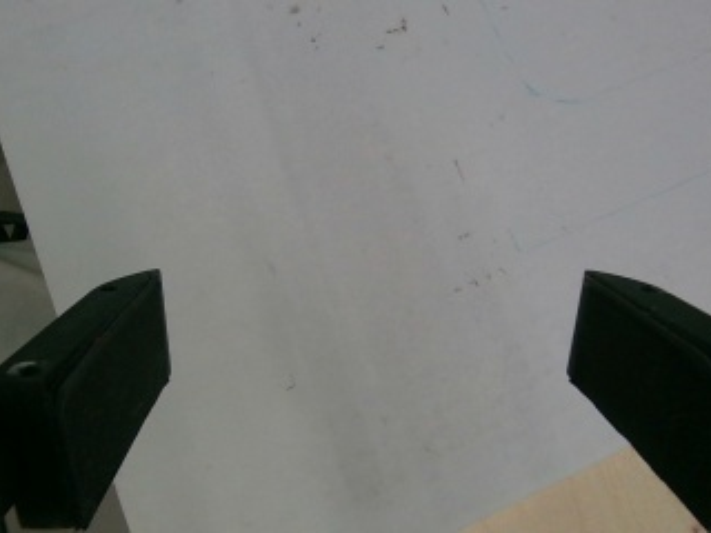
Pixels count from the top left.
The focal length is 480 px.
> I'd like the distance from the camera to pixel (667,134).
31.5 cm
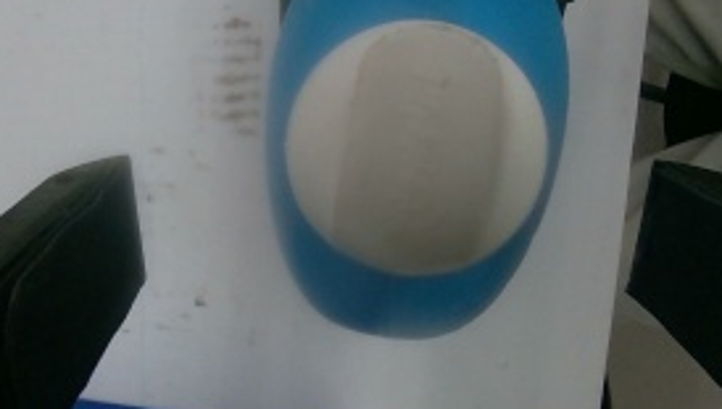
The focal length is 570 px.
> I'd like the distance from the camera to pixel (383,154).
6.4 cm
